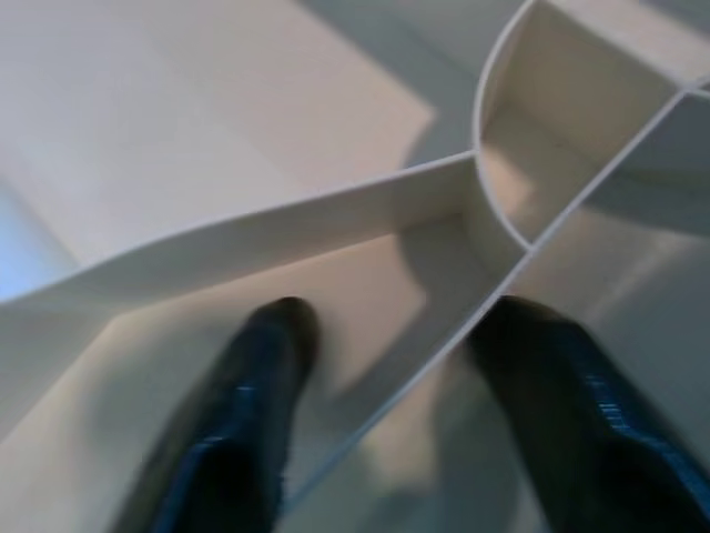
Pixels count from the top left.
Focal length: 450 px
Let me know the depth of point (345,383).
Around 0.104 m.
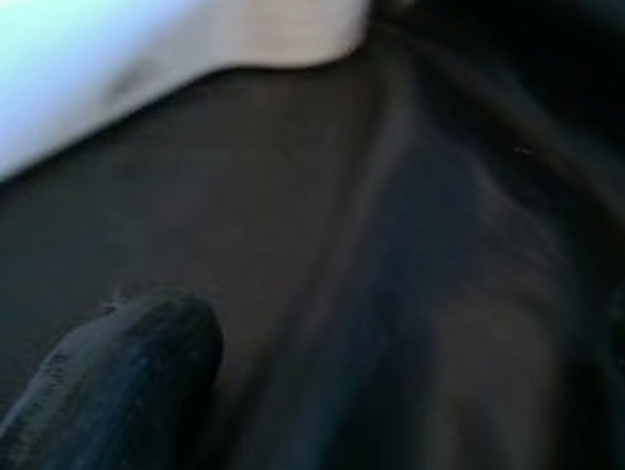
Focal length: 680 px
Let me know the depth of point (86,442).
Around 0.064 m.
